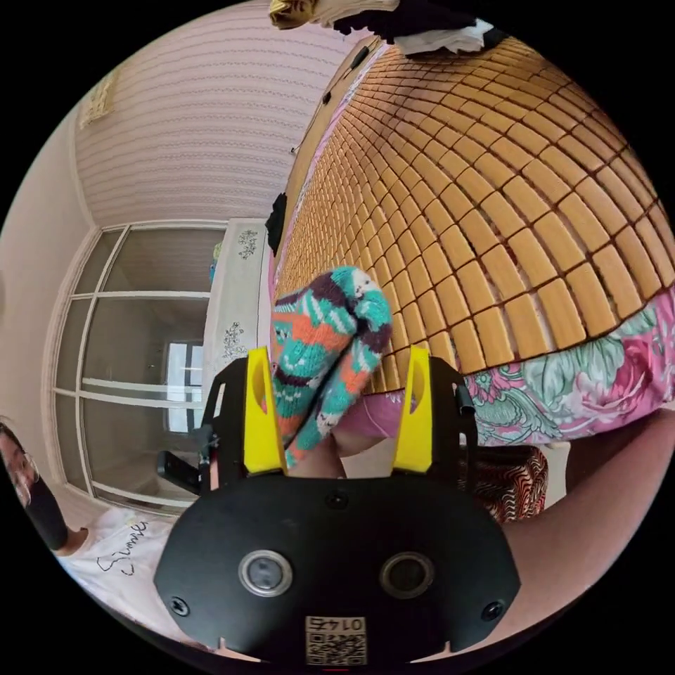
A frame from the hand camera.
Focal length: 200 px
The camera sees the point at (463, 286) at a depth of 7.6 in.
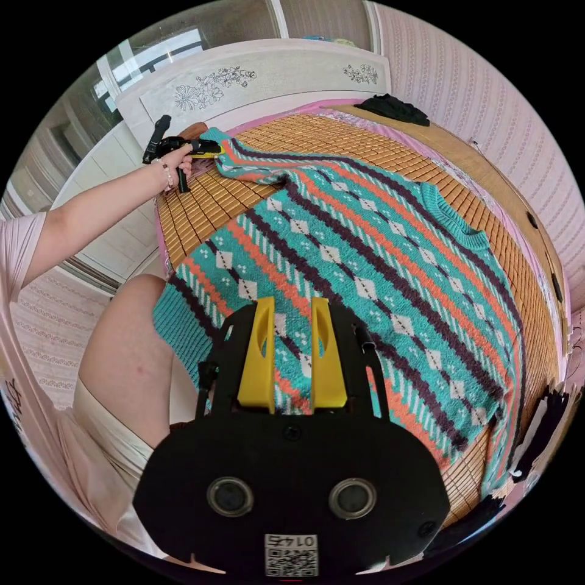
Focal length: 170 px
The camera sees the point at (147, 222) at a depth of 40.5 in.
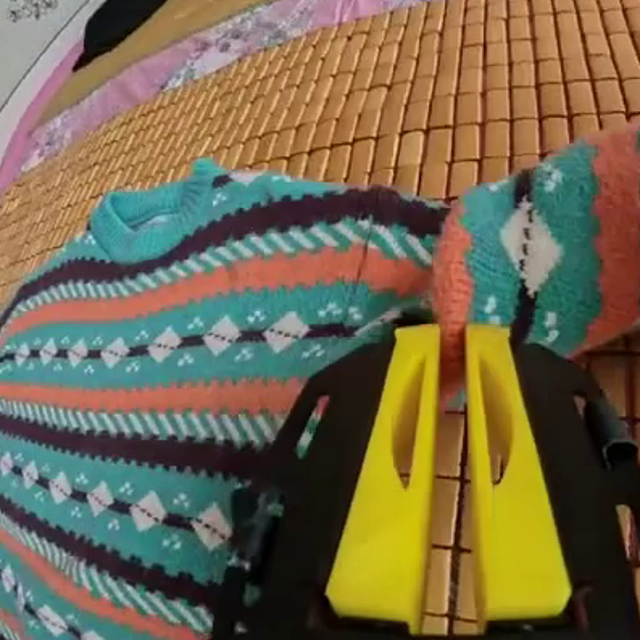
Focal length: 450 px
The camera sees the point at (210, 149) at a depth of 25.1 in.
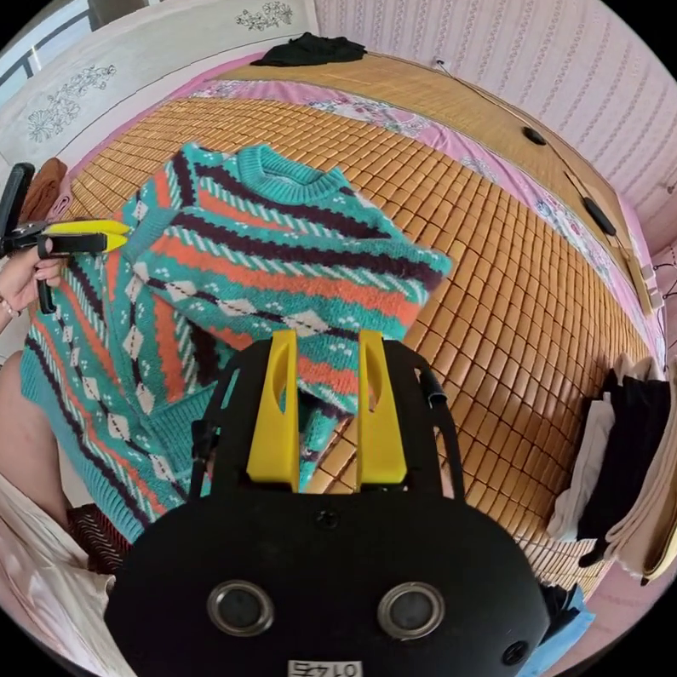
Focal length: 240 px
The camera sees the point at (527, 375) at a depth of 13.0 in.
